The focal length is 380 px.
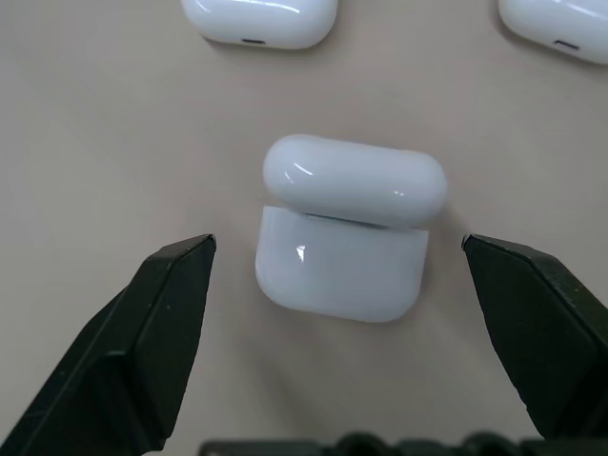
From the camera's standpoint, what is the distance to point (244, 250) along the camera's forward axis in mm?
113

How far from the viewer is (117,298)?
67 millimetres

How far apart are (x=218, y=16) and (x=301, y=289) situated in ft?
0.272

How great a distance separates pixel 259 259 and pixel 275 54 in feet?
0.218

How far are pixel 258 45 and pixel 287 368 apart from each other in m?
0.098

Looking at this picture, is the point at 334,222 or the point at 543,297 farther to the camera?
the point at 334,222

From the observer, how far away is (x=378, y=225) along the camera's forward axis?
0.102m

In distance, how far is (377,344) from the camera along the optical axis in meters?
0.109

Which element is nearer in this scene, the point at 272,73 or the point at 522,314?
the point at 522,314

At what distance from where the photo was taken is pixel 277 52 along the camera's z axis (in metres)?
0.120

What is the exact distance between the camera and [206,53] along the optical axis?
122mm

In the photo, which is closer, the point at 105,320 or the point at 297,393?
the point at 105,320

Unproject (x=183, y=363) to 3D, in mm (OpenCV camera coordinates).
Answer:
(-24, 27, 75)

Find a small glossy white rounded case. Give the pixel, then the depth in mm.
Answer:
(347, 227), 103 mm

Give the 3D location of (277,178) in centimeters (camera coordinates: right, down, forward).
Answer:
(-0.7, -1.2, 9.4)

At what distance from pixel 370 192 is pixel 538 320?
0.144ft

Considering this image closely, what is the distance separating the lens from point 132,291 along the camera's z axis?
2.61 inches

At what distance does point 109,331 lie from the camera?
0.060m
